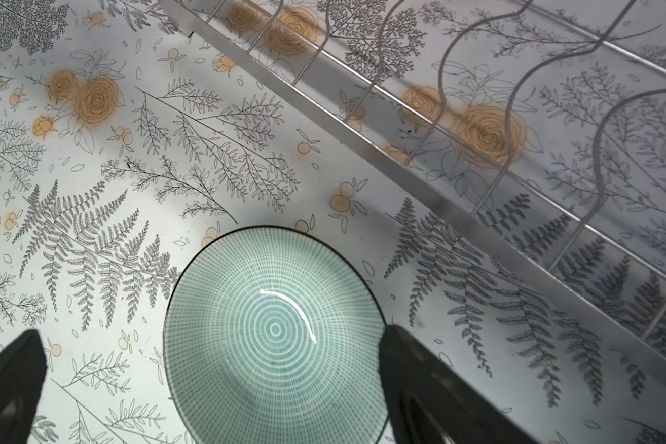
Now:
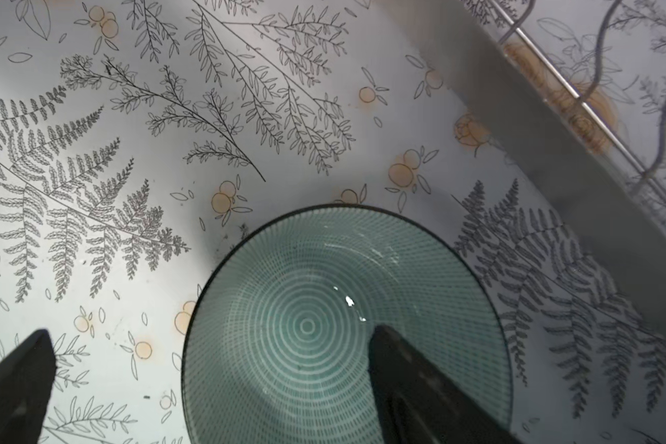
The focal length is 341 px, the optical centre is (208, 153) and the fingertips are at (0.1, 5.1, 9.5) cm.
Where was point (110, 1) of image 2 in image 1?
[126, 122]
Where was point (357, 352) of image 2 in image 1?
[315, 347]
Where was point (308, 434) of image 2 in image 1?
[279, 413]
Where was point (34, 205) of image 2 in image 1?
[90, 262]
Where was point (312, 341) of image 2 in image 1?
[280, 341]
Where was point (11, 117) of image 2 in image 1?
[74, 206]
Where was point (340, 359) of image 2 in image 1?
[303, 354]
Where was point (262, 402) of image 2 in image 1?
[244, 391]
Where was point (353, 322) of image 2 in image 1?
[308, 323]
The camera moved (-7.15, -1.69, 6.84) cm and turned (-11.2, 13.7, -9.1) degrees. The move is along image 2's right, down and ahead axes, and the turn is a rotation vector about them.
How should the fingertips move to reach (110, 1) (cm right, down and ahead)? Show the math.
Same point in image 1: (126, 122)
Lens distortion: small
Without the rotation = (126, 122) rotated by (11.2, -13.7, 9.1) degrees = (40, 25)
Shift in x = 40 - 110 = -70 px
Pixels from centre = 40 - 208 = -168 px
Depth = (focal length · move right - pixels from centre · move ahead) / shift = (341 · (-7.15) - (-168) · 6.84) / (-70) = (-2438.15 - (-1149.12)) / (-70) = -1289.03 / (-70) = 18.4 cm
Right of the camera ≈ -5.3 cm
Down from the camera ≈ -7.7 cm
From the fingertips = (right, down, depth) - fingertips = (-5.3, -7.7, 18.4) - (0.1, 5.1, 9.5) = (-5.4, -12.8, 8.9) cm
Between the fingers? no
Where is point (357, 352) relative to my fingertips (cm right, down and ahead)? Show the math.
Same point in image 1: (315, 347)
Lens distortion: small
Without the rotation = (315, 347) rotated by (11.2, -13.7, 9.1) degrees = (202, 268)
Shift in x = 202 - 357 = -155 px
Pixels from centre = 202 - 208 = -6 px
Depth = (focal length · move right - pixels from centre · move ahead) / shift = (341 · (-7.15) - (-6) · 6.84) / (-155) = (-2438.15 - (-41.04)) / (-155) = -2397.11 / (-155) = 15.5 cm
Right of the camera ≈ 6.7 cm
Down from the camera ≈ 8.4 cm
From the fingertips = (right, down, depth) - fingertips = (6.7, 8.4, 15.5) - (0.1, 5.1, 9.5) = (6.6, 3.3, 6.0) cm
Between the fingers? no
